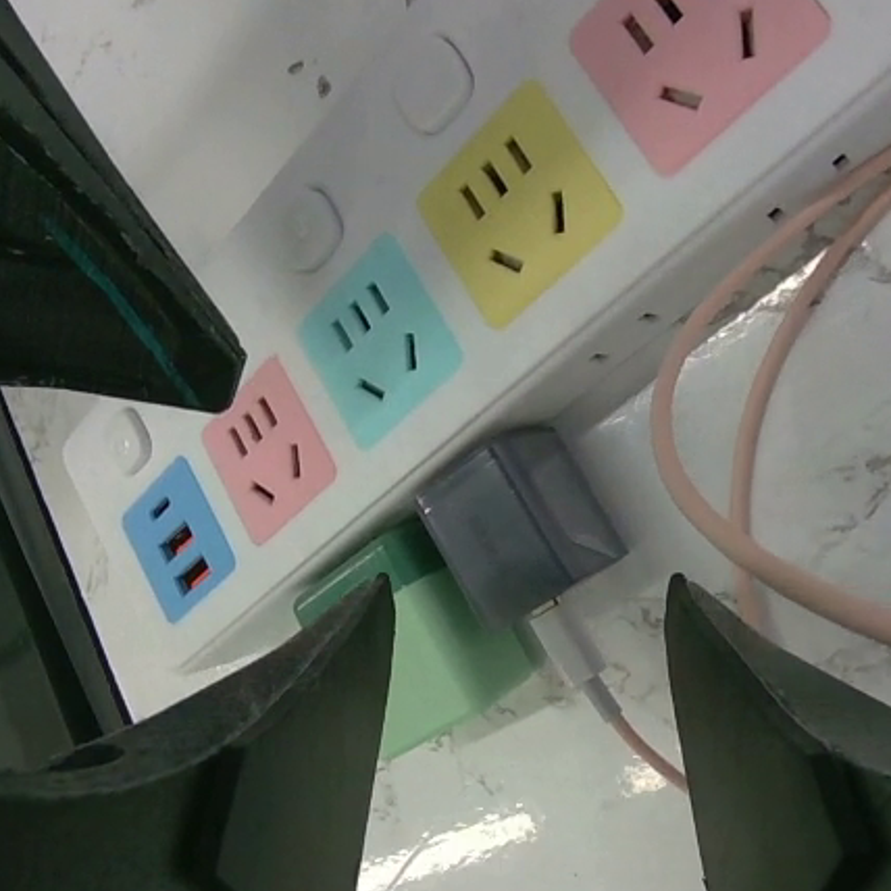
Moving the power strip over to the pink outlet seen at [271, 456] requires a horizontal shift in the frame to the left.
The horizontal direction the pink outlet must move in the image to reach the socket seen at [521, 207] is right.
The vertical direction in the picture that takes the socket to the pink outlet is down.
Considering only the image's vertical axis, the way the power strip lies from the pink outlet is up.
